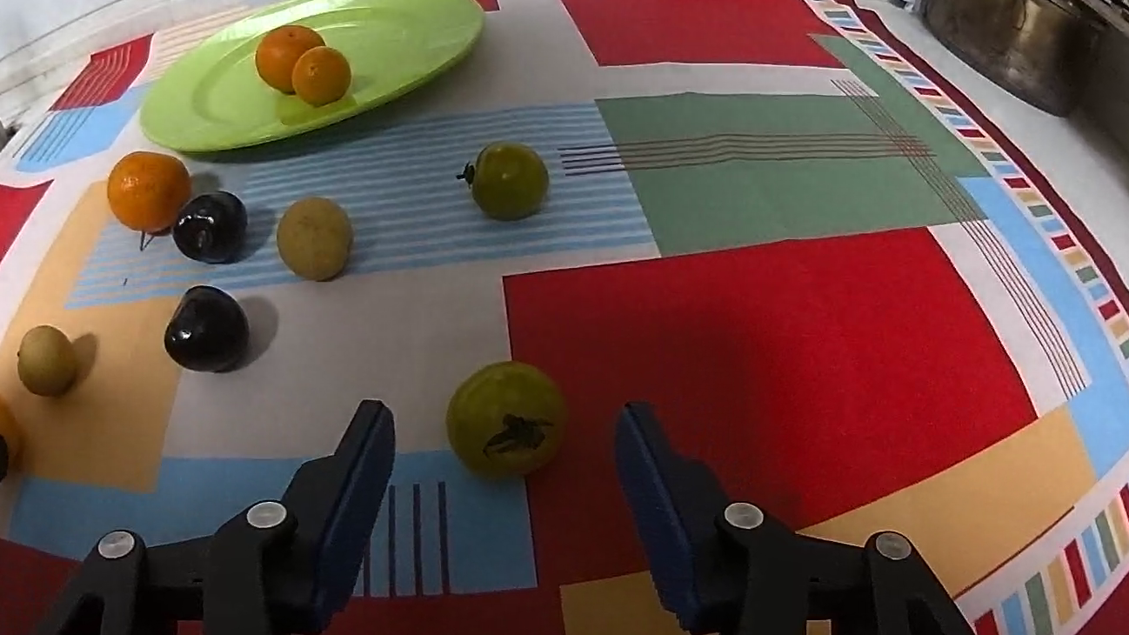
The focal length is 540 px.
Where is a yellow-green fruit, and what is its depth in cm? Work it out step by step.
Pixel: (314, 229)
Edges: (304, 277), (323, 199)
Size in the image = sqrt((323 - 304)^2 + (277 - 199)^2) = 80 px
True size ≈ 2.7 cm
Distance = focal length * true size / size in the image = 540 * 2.7 / 80 = 18.2 cm
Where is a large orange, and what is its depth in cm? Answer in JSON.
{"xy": [150, 185], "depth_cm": 18.7}
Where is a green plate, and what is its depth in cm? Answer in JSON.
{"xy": [397, 36], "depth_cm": 31.0}
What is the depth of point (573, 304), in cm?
16.8
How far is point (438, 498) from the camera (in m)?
0.13
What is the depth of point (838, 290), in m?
0.16
